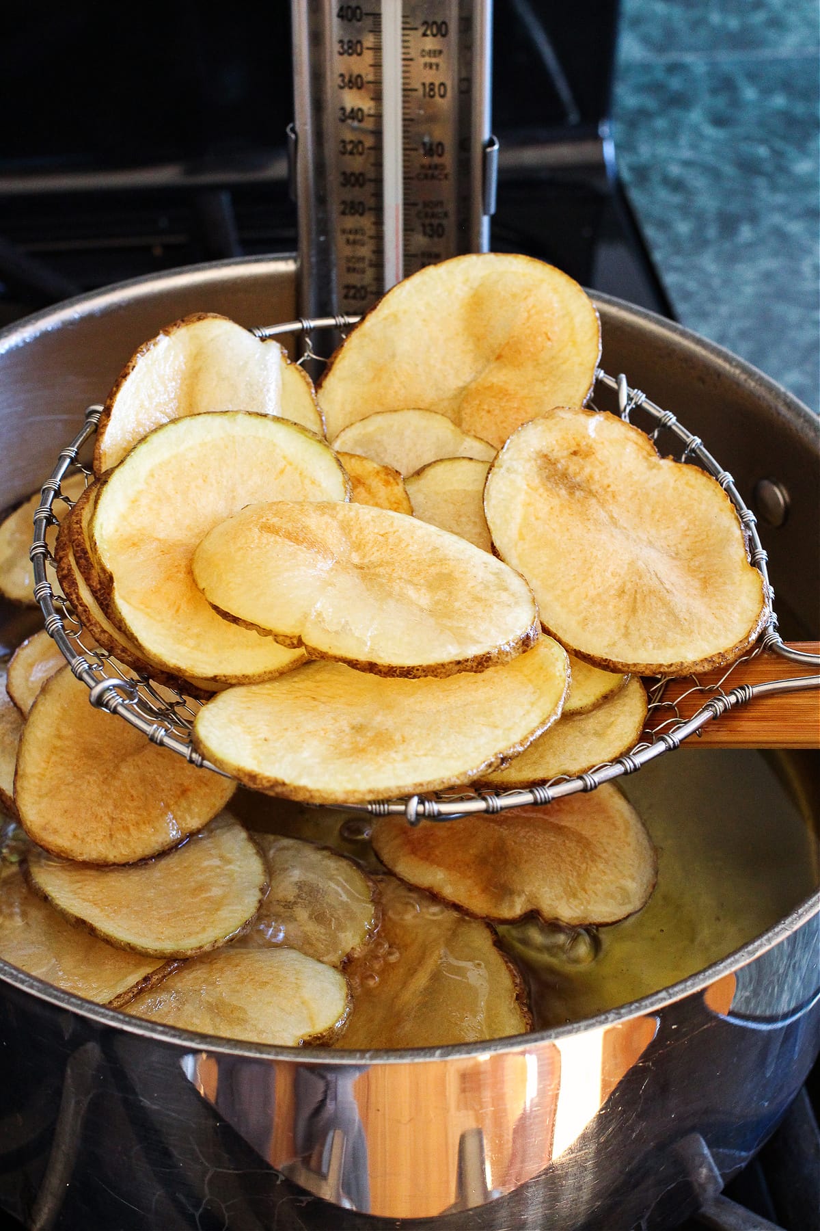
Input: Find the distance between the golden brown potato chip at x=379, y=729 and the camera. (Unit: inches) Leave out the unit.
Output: 13.0
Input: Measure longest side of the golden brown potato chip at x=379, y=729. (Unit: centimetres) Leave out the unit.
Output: 7.2
